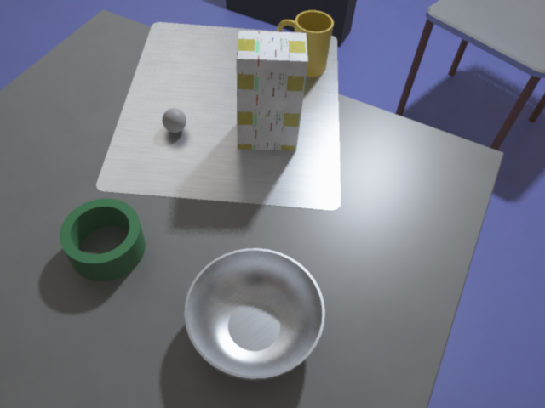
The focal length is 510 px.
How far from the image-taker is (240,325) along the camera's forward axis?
2.101 feet

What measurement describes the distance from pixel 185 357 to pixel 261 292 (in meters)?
0.127

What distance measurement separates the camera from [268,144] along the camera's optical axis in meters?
0.816

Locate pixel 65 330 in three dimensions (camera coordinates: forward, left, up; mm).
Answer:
(628, 258, -158)

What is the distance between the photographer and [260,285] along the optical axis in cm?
66.7

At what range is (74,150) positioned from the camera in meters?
0.806

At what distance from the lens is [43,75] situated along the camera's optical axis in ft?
2.982

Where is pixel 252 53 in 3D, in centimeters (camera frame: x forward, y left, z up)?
(69.0, 2.7, 20.6)

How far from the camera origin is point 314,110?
889 millimetres

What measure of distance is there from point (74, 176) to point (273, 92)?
332mm

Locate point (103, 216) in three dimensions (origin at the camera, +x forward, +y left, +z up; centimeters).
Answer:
(70.3, 23.6, -1.7)

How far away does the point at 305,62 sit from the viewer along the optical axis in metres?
0.686

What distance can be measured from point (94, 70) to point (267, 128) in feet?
1.219

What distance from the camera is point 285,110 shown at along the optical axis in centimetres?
75.5

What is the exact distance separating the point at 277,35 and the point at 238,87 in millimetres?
91

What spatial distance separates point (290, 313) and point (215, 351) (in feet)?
0.352

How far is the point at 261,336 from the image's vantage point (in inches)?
24.92
